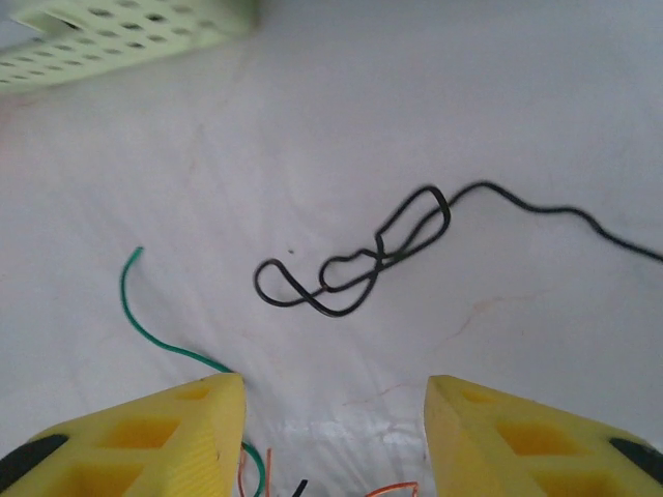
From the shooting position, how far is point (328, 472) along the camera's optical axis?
208mm

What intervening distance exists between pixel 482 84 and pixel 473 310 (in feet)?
0.31

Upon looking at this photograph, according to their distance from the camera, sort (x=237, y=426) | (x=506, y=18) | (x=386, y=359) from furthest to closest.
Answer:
(x=386, y=359)
(x=506, y=18)
(x=237, y=426)

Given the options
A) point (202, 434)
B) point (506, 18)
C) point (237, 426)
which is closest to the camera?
point (202, 434)

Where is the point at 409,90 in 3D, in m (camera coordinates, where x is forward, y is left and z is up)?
(0.177, -0.035, 0.069)

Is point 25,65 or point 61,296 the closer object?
point 25,65

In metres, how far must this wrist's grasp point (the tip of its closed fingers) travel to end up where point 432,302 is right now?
0.10

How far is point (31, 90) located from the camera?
0.26 metres

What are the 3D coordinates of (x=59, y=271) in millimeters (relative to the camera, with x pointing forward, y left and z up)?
(268, 179, -15)

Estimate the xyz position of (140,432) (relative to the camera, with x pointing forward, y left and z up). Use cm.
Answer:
(7.3, 3.4, -3.3)

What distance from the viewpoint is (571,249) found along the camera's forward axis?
16.0 centimetres

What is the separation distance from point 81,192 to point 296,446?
20.2 cm

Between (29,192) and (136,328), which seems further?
(29,192)

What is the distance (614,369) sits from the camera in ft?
0.52

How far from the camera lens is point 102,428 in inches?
2.63

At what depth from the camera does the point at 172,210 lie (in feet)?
0.75

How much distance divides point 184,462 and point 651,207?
0.17 meters

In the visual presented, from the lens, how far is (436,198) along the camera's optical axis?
17.7 cm

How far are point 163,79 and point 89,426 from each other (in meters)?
0.21

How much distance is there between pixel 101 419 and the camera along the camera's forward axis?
6.9 cm

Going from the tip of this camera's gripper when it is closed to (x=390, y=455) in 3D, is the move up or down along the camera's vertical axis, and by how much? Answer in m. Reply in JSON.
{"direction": "down", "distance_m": 0.066}

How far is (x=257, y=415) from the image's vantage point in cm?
22.1

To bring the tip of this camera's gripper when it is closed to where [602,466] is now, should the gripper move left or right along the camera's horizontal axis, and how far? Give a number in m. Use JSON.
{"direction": "right", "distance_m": 0.038}

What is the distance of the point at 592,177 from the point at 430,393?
4.67 inches

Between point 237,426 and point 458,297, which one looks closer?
point 237,426

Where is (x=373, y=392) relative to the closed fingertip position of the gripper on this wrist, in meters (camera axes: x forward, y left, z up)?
(0.101, -0.020, -0.036)

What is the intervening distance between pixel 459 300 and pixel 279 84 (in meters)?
0.13
